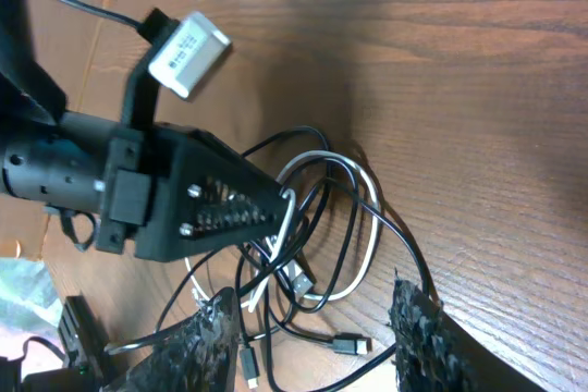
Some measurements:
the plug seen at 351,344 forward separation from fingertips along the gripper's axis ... 8 cm
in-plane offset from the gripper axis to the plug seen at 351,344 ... right: 3 cm, down: 10 cm
